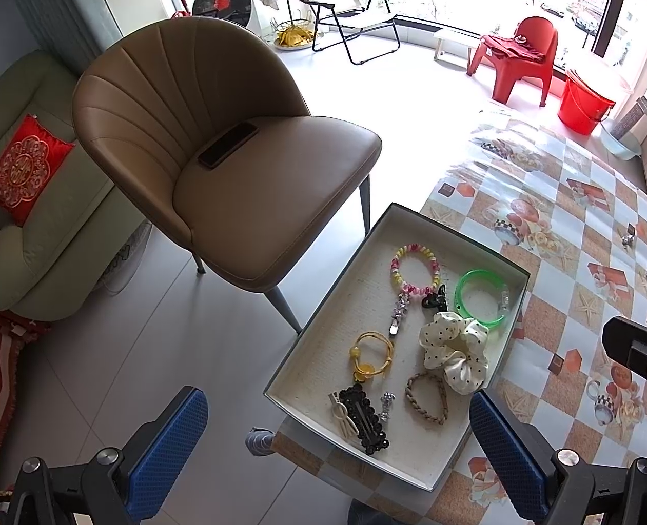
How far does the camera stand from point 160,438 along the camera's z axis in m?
0.073

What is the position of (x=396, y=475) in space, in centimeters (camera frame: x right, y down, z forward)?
(7.2, 21.0, 25.7)

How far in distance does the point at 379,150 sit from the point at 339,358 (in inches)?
21.19

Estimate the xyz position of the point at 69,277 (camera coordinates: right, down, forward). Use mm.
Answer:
(-961, 21, 913)

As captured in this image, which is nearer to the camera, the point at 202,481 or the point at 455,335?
the point at 455,335

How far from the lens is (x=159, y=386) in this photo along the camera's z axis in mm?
931

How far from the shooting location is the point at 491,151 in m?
0.492

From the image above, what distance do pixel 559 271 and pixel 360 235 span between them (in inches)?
30.29

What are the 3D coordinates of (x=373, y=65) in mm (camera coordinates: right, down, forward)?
(289, -1239, 1687)

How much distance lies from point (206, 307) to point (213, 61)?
0.788 meters

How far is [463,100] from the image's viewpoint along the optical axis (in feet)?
4.770

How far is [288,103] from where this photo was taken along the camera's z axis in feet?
2.499

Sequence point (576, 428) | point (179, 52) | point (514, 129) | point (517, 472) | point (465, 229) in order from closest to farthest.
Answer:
point (517, 472)
point (576, 428)
point (465, 229)
point (514, 129)
point (179, 52)

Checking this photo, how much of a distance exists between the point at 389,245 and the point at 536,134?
432 mm

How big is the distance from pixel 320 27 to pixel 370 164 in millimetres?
2032

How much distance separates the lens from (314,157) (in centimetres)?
69.4

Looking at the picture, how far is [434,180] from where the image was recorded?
3.943 ft

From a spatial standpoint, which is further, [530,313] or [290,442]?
[530,313]

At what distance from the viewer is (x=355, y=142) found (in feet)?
2.332

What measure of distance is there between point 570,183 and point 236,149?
0.745 m

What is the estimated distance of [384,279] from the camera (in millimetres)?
394

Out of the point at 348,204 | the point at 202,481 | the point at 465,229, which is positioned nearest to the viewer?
the point at 465,229

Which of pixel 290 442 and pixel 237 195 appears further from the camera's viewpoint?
pixel 237 195
